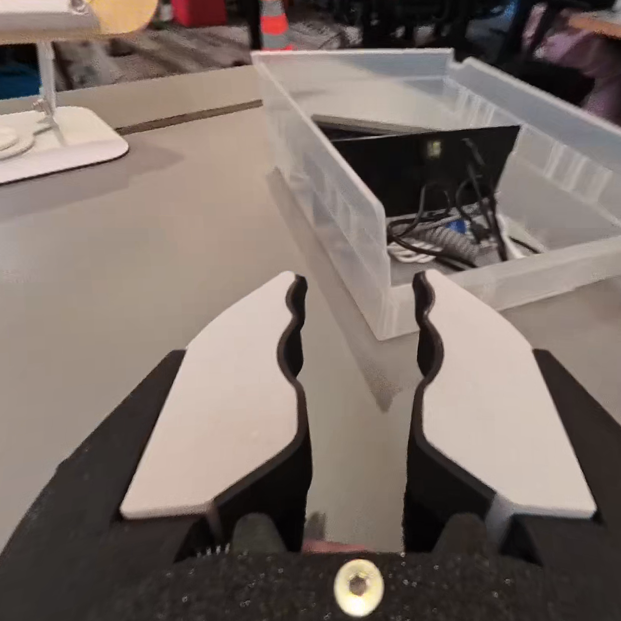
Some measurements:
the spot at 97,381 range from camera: 9.6 in.
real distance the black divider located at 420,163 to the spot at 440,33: 159.8 in.
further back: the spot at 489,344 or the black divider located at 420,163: The black divider located at 420,163.
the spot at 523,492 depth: 2.3 in.
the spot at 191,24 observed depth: 152.0 in.
